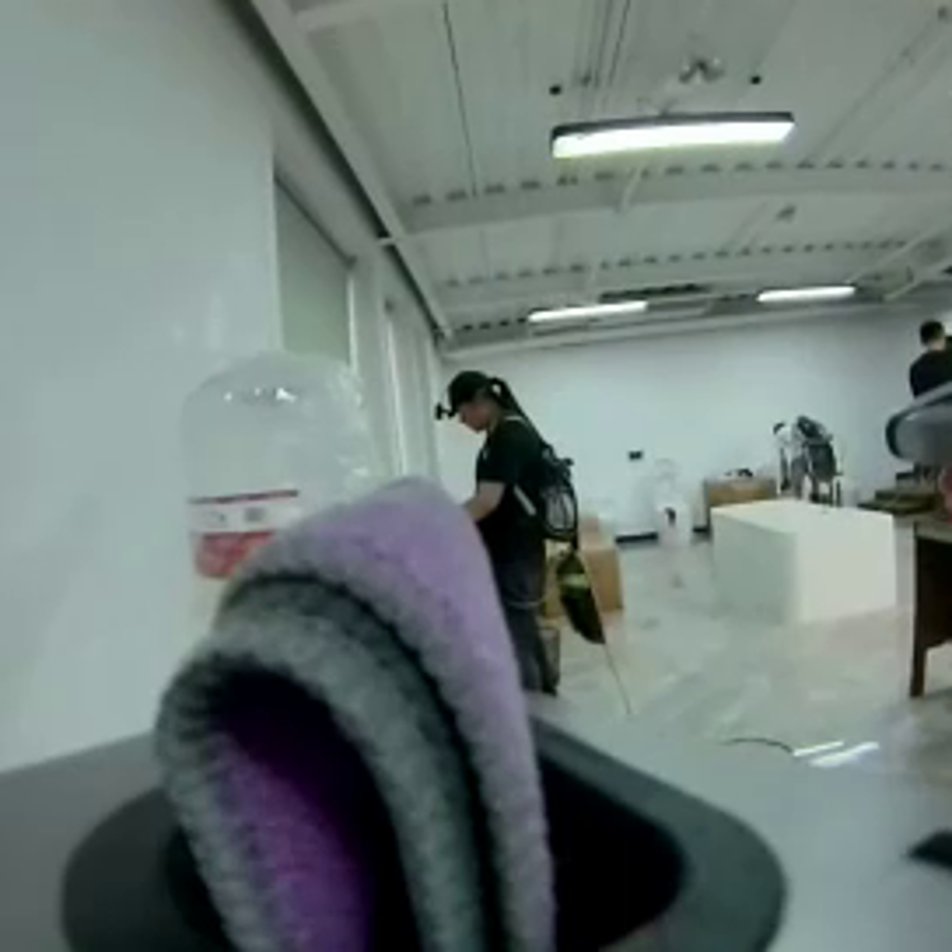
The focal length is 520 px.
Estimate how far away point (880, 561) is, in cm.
256.5
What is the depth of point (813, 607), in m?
2.60
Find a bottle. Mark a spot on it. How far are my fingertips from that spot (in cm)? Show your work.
Where the fingertips would meet: pixel (461, 672), depth ≈ 11.0 cm
Bottle: pixel (264, 467), depth ≈ 59.7 cm
Forward = object depth − fingertip depth = 59.7 − 11.0 = 48.7 cm
Right of the fingertips ≈ -19.6 cm
Down from the fingertips ≈ -1.1 cm
Straight-line distance = √(forward² + right² + down²) = √(48.7² + (-19.6)² + (-1.1)²) = 52.5 cm
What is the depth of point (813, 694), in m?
1.83
